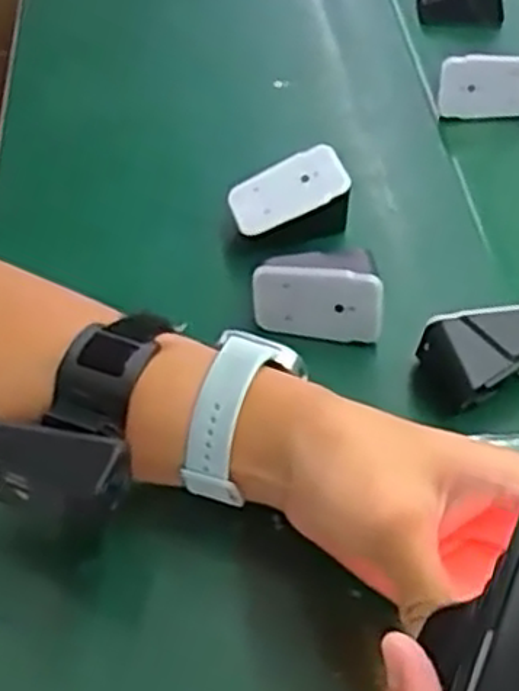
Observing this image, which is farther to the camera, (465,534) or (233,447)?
(233,447)

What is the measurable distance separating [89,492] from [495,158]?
39.2 cm

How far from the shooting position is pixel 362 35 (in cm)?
69.9

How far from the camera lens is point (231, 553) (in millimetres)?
436

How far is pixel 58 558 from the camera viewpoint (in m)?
0.443

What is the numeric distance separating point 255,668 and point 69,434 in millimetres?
139

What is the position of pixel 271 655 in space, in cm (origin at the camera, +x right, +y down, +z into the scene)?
(0.6, 14.1, 42.0)

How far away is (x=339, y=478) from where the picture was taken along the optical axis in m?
0.335

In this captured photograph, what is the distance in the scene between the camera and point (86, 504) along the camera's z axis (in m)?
0.366

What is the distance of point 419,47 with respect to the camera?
0.689 meters

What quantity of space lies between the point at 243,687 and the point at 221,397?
136mm

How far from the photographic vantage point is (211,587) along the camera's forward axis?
0.434m

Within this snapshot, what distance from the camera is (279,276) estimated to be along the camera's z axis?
47.5 centimetres

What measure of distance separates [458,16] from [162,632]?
53.4 centimetres

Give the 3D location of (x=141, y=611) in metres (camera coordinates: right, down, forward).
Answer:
(-0.054, 0.124, 0.434)

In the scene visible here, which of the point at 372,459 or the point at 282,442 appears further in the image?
the point at 282,442

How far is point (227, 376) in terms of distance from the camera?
0.389 meters

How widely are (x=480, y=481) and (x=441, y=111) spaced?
37.0 centimetres

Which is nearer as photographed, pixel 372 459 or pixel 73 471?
pixel 372 459

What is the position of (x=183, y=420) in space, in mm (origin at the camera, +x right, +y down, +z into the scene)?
(-32, 32, 392)
